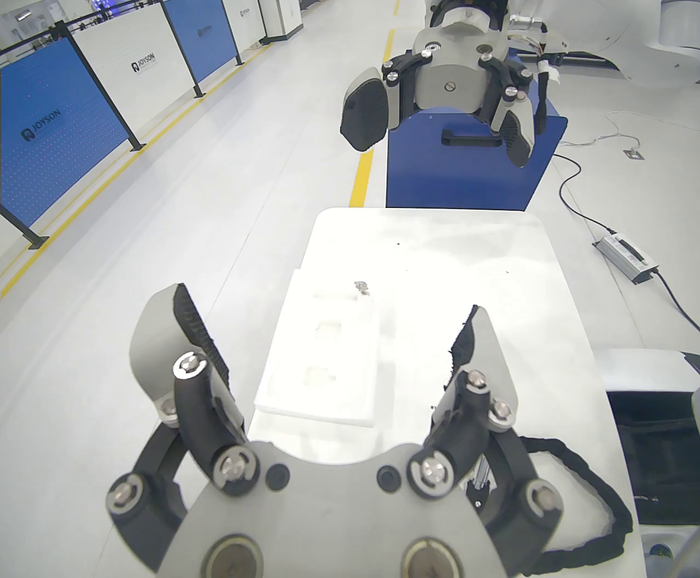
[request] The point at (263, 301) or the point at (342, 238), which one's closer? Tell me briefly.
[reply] The point at (342, 238), it seems.
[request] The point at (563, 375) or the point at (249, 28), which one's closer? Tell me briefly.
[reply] The point at (563, 375), it seems.
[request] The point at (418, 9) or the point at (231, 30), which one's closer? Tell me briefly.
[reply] The point at (231, 30), it seems.
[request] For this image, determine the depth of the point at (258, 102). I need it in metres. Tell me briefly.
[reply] Roughly 3.04 metres from the viewpoint.
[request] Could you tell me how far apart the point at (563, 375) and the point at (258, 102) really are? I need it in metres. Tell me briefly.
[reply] Estimated: 3.79 metres.
